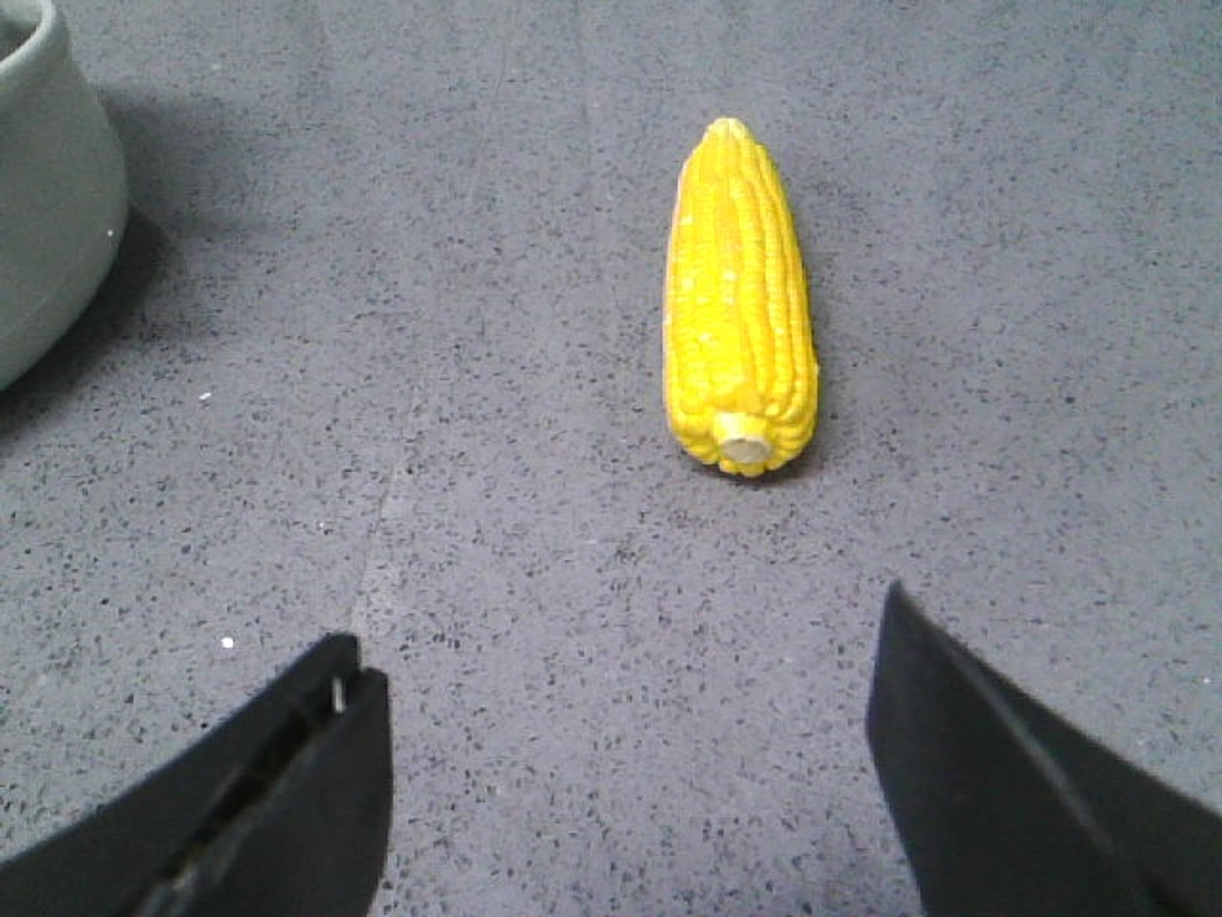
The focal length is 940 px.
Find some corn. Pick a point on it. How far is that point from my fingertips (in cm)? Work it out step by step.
Where the fingertips would meet: pixel (629, 694), depth ≈ 11.7 cm
Corn: pixel (736, 329), depth ≈ 30.0 cm
Ahead = object depth − fingertip depth = 30.0 − 11.7 = 18.3 cm
Right of the fingertips ≈ 3.9 cm
Down from the fingertips ≈ -6.6 cm
Distance = √(ahead² + right² + down²) = √(18.3² + 3.9² + (-6.6)²) = 19.8 cm
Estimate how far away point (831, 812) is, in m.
0.253
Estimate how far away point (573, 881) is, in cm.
24.5
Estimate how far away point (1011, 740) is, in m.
0.083
